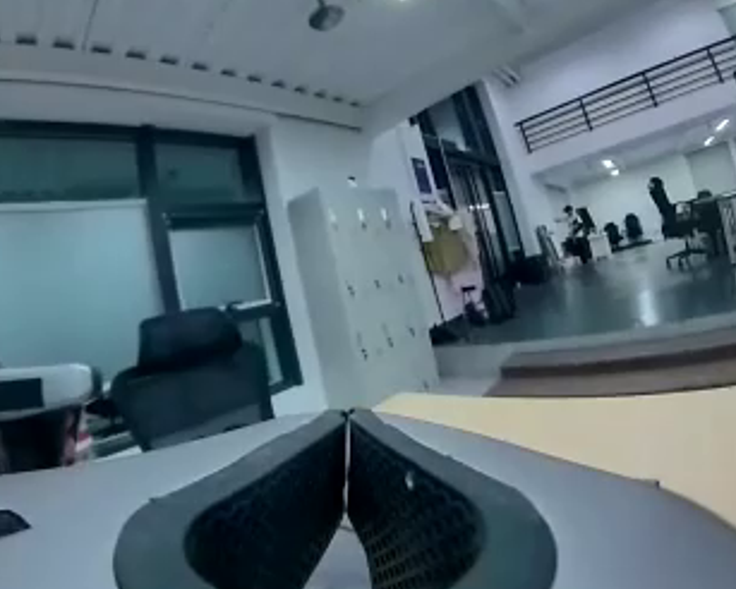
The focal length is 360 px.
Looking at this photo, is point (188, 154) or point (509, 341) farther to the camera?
point (509, 341)

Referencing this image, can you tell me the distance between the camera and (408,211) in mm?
3753

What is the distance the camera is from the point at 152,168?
231.0 centimetres

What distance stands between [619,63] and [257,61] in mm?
4867

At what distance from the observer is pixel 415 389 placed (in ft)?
9.421

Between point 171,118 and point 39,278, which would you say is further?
point 171,118

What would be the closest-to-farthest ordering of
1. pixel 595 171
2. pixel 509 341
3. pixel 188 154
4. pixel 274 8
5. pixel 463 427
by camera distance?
pixel 463 427, pixel 274 8, pixel 188 154, pixel 509 341, pixel 595 171

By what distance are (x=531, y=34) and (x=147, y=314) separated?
3.616 m

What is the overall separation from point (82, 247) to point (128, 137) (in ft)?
3.058

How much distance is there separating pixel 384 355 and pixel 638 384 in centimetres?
171.3

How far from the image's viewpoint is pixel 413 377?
2872 mm

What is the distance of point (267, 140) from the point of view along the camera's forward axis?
280.4cm

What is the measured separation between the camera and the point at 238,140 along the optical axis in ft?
9.611

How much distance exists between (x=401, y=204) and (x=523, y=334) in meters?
1.833

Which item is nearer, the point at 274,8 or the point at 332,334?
the point at 274,8

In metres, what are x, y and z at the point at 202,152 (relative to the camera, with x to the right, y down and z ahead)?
(-1.419, -1.201, 2.755)

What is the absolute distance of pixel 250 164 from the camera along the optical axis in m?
2.969

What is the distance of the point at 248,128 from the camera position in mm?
2779

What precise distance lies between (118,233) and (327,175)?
1826 mm

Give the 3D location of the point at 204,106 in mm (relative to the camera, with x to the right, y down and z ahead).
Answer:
(-1220, -1388, 2316)

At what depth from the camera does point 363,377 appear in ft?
8.209

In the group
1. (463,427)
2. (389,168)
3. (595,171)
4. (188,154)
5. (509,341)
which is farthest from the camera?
(595,171)

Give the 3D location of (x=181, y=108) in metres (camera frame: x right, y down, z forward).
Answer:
(-1.359, -1.325, 2.209)
